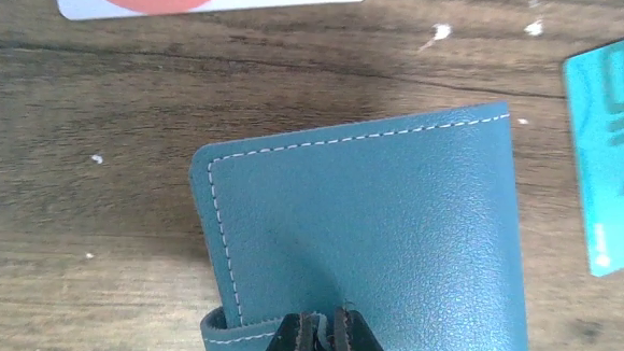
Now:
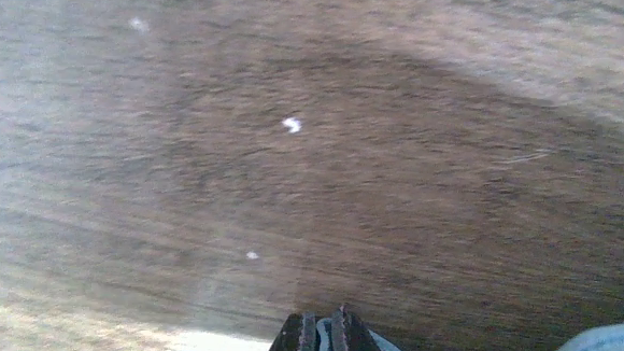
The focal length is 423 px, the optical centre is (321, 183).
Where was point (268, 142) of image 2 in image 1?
[84, 172]
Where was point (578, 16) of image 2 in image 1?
[252, 70]
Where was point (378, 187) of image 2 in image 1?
[164, 191]
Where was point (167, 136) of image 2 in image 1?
[14, 179]
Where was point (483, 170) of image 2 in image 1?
hidden
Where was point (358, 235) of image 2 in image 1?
[161, 226]
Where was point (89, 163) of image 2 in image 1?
out of view
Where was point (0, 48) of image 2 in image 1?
out of view
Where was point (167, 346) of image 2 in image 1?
[37, 345]
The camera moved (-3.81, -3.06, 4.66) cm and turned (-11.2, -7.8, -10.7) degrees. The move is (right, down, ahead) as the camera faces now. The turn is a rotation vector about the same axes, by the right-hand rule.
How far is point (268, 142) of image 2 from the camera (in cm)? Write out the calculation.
In image 1: (84, 172)
Lens distortion: small
Without the rotation = (84, 172) rotated by (11.2, 7.8, 10.7) degrees = (162, 54)
Shift in x = 162 - 268 = -106 px
Pixels from centre = 162 - 321 = -159 px
Depth = (focal length * move right - pixels from centre * move ahead) / shift = (423 * (-3.81) - (-159) * 4.66) / (-106) = (-1611.63 - (-740.94)) / (-106) = -870.69 / (-106) = 8.2 cm
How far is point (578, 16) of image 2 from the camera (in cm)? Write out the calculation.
In image 1: (252, 70)
Lens distortion: small
Without the rotation = (252, 70) rotated by (11.2, 7.8, 10.7) degrees = (339, -29)
Shift in x = 339 - 578 = -239 px
Pixels from centre = 339 - 321 = 18 px
Depth = (focal length * move right - pixels from centre * move ahead) / shift = (423 * (-3.81) - 18 * 4.66) / (-239) = (-1611.63 - 83.88) / (-239) = -1695.51 / (-239) = 7.1 cm
